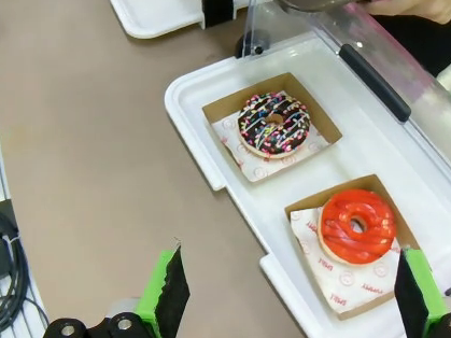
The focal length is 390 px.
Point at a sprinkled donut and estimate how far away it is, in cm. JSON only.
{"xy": [273, 121], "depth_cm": 49.8}
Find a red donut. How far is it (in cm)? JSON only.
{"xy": [360, 243], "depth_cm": 42.7}
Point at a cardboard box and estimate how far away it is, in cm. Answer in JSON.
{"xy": [233, 103], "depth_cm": 52.2}
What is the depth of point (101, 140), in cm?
49.6
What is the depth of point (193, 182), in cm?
48.2
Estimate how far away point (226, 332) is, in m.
0.39
